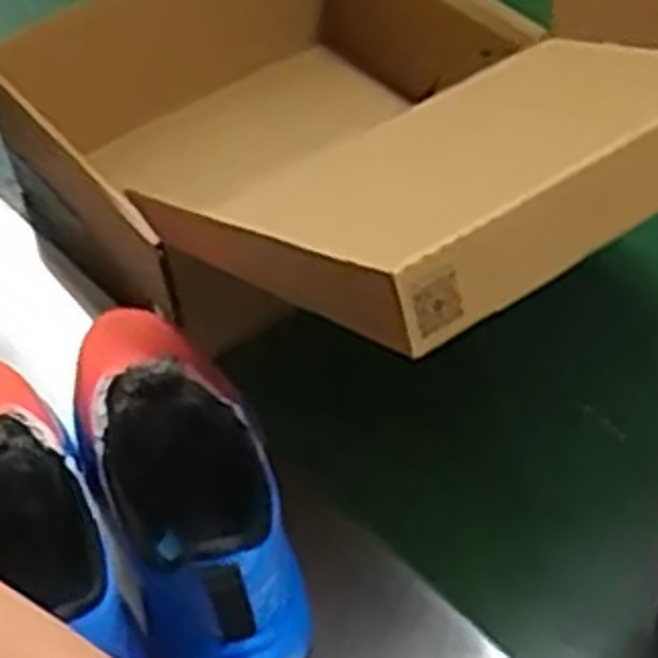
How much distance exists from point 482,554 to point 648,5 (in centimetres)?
32.9

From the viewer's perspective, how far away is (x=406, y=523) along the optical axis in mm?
666

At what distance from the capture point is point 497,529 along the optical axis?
2.154 ft

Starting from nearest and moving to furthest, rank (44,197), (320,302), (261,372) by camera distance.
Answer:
(320,302)
(261,372)
(44,197)

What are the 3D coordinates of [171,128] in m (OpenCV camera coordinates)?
(-0.115, -0.146, 0.878)

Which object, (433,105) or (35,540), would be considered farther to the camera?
(433,105)

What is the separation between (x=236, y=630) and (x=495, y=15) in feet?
1.536

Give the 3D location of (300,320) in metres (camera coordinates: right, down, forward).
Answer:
(-0.017, -0.004, 0.717)

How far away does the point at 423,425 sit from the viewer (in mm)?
693

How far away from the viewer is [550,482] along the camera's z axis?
664 mm

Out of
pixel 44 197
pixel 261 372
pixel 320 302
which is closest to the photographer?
pixel 320 302

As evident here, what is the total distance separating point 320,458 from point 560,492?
0.460 feet

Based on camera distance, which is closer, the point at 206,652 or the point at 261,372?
the point at 206,652

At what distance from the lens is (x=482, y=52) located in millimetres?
818

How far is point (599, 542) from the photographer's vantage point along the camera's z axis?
0.638m

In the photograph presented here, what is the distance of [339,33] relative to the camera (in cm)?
94.7

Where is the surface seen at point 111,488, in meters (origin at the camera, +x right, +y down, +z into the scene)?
(-0.099, 0.073, 0.534)

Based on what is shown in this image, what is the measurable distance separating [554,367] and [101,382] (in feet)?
0.864

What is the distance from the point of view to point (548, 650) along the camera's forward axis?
601 millimetres

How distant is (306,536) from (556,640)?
0.465 ft

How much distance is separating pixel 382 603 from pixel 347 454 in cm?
12.1

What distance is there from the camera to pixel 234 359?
2.329ft

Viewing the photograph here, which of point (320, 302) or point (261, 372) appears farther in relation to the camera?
point (261, 372)
